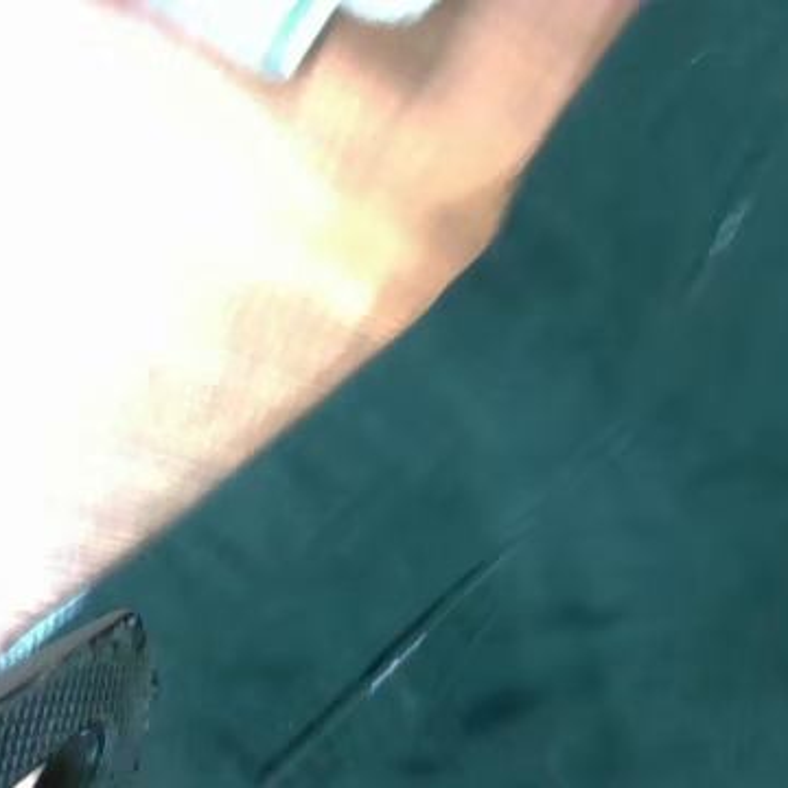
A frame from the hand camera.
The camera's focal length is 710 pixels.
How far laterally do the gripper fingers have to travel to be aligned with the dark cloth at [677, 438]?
84 mm to the right.
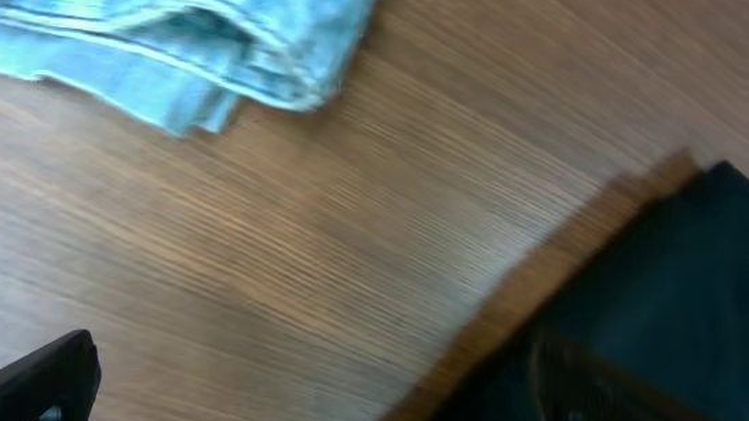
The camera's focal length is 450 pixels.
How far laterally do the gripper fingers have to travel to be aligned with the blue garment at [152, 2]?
48 mm to the left.
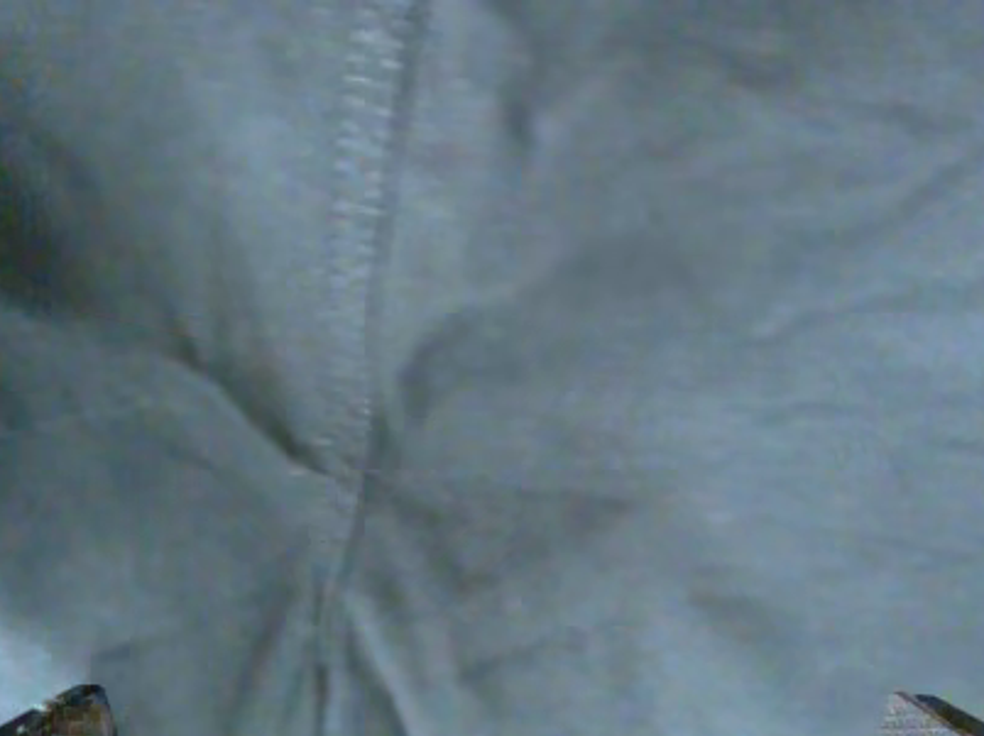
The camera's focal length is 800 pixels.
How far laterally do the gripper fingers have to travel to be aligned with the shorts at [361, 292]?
33 mm to the left.
